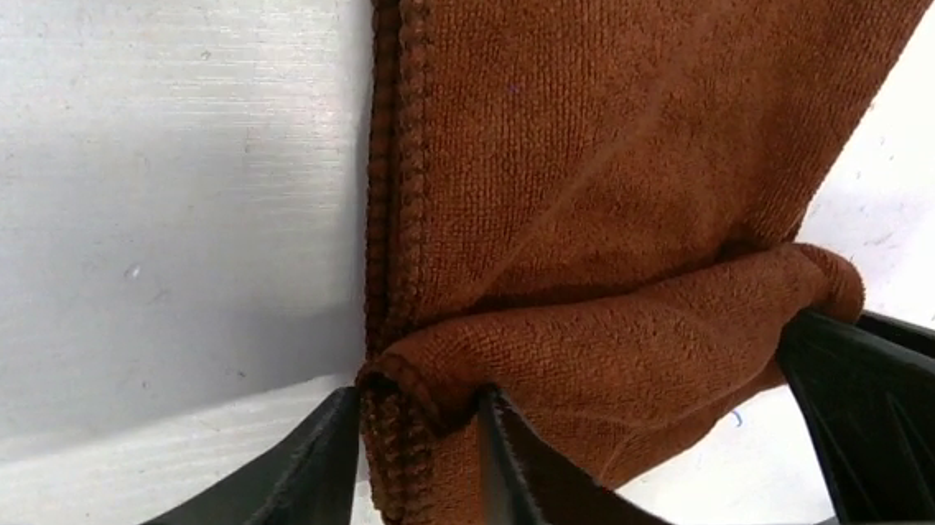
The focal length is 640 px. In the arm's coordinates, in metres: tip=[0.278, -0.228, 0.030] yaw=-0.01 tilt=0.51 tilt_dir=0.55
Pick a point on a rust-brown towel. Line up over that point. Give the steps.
Rust-brown towel: at (626, 76)
Spot straight below the gripper: (419, 394)
Gap right in the image ≈ 0.050 m
Gap up in the image ≈ 0.066 m
Image right, in the arm's axes = (cos(yaw), sin(yaw)) = (cos(-0.01), sin(-0.01)) = (1.000, -0.010)
Image up, in the arm's axes = (-sin(yaw), cos(yaw)) = (0.010, 1.000)
Move = gap right * image right + gap up * image up = 0.050 * (1.000, -0.010) + 0.066 * (0.010, 1.000) = (0.051, 0.066) m
Target = tip + move = (0.278, -0.228) + (0.051, 0.066) = (0.329, -0.162) m
Distance to move = sqrt(0.051^2 + 0.066^2) = 0.083 m
Lined up already (within 0.02 m)? 0.083 >= 0.02, so no
